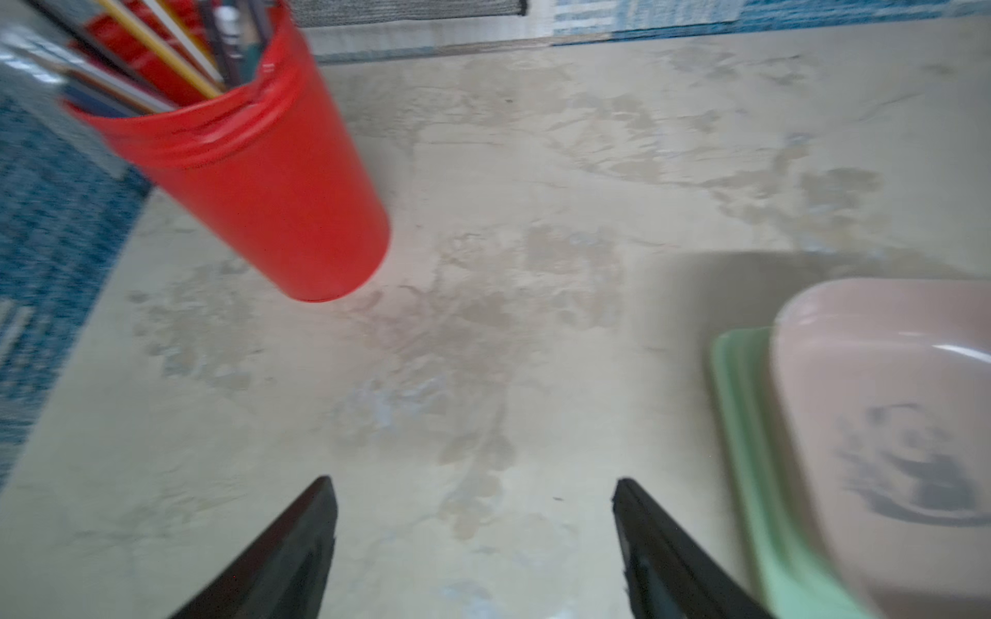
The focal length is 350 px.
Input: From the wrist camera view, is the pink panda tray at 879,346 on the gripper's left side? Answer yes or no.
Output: No
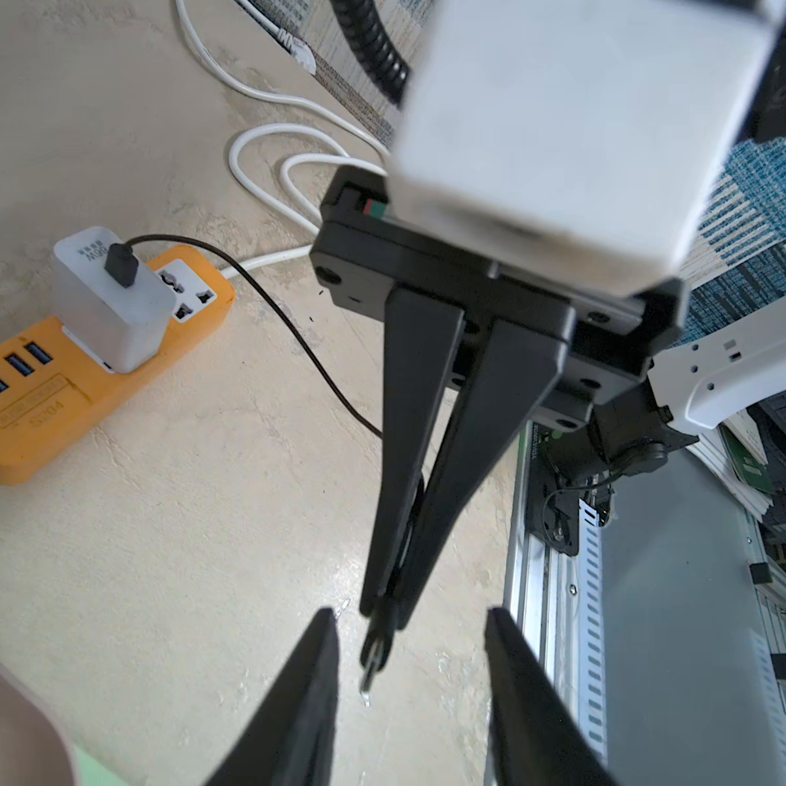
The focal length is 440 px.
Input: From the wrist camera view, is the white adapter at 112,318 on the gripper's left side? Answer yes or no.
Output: Yes
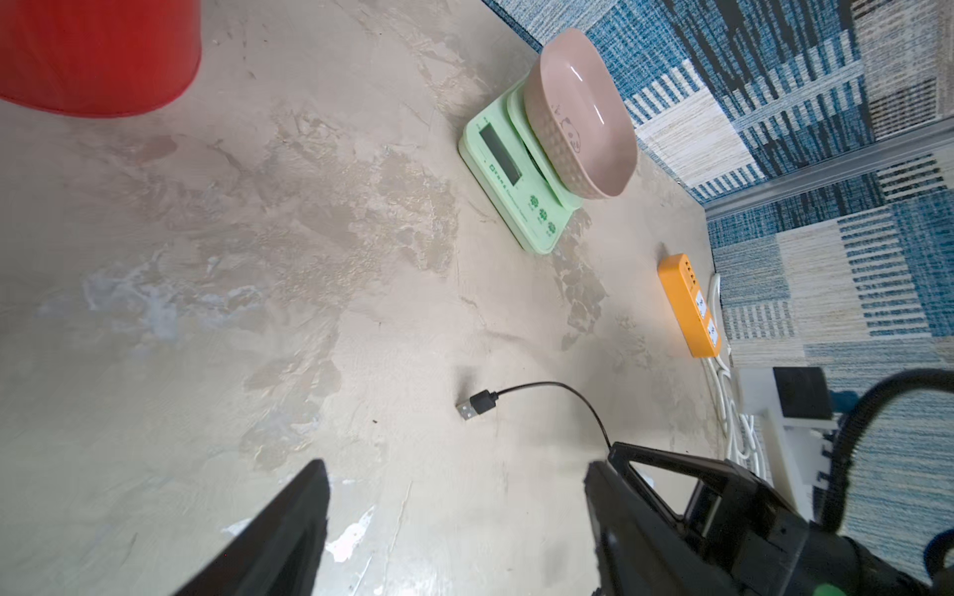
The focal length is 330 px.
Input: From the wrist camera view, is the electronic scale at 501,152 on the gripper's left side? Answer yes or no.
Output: No
